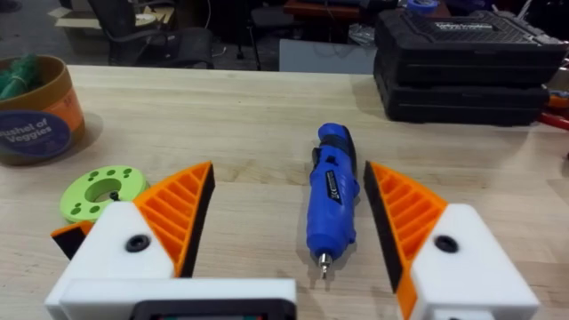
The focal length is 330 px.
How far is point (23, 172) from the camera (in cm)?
41.8
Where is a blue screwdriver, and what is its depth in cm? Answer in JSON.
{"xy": [331, 232], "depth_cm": 30.0}
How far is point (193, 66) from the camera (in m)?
1.80
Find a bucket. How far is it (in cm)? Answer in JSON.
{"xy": [42, 123], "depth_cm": 40.3}
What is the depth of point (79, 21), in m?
2.63
